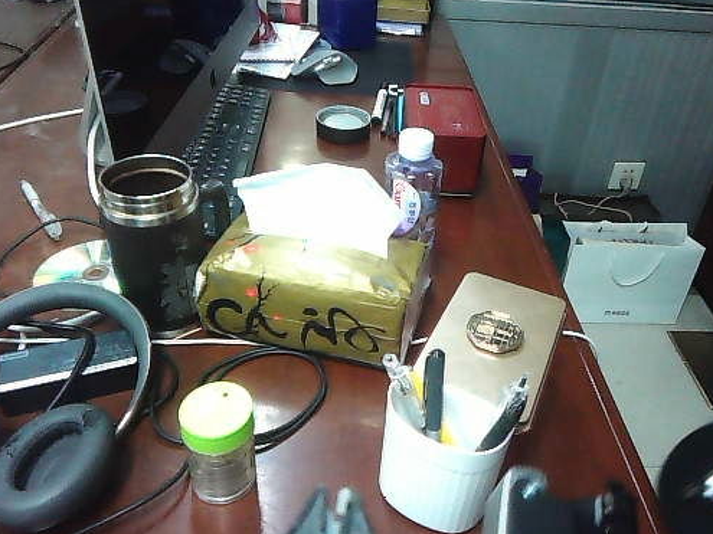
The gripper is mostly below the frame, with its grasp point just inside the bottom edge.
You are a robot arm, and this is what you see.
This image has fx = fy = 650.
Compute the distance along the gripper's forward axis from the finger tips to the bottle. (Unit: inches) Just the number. 10.5
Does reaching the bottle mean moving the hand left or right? left
